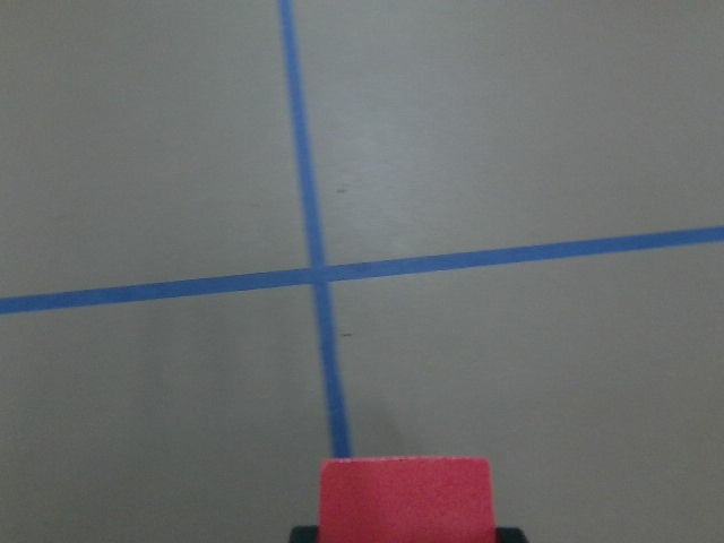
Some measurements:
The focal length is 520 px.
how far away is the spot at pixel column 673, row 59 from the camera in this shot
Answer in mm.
389 mm
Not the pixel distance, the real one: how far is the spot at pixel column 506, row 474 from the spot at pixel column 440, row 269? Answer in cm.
11.6 cm
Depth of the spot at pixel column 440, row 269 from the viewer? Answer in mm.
308 mm
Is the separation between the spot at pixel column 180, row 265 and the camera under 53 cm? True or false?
true
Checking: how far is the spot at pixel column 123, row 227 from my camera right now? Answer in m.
0.312 m
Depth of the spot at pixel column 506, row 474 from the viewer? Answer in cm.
26.1 cm
